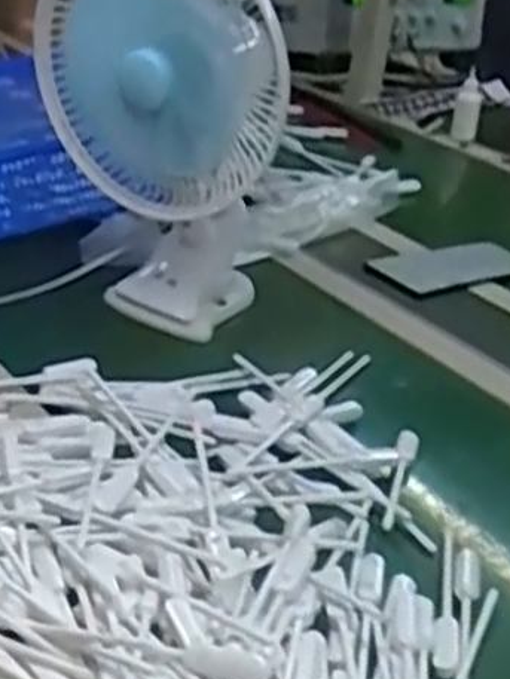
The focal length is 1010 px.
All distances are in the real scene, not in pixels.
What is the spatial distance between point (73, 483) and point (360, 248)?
0.56 metres

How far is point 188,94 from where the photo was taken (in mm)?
789

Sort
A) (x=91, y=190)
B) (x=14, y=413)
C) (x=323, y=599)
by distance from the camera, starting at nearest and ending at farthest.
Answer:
1. (x=323, y=599)
2. (x=14, y=413)
3. (x=91, y=190)

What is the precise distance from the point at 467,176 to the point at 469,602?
1.10m

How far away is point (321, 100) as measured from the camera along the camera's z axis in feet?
5.68

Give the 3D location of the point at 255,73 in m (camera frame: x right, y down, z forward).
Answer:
(-0.001, -0.197, 0.785)

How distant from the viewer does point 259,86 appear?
787 millimetres

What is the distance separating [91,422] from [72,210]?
39.0 cm

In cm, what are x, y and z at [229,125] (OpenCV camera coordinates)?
(-2.0, -16.2, 79.5)

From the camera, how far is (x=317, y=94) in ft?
5.65

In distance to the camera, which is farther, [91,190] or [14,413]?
[91,190]

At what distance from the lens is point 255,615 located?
52.2 cm

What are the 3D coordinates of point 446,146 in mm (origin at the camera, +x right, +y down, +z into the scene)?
(277, -278, 1526)

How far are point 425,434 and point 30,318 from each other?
0.36 metres

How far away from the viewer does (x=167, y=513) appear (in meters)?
0.61

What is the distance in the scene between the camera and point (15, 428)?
2.182 feet

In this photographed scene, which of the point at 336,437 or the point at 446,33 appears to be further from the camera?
the point at 446,33

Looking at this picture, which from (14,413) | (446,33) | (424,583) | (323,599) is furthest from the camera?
(446,33)

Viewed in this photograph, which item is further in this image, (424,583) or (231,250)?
(231,250)

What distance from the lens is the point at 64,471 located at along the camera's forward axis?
0.63m

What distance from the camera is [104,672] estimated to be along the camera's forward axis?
0.46 m

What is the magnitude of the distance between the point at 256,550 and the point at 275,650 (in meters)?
0.09

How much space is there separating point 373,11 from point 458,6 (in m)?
0.26
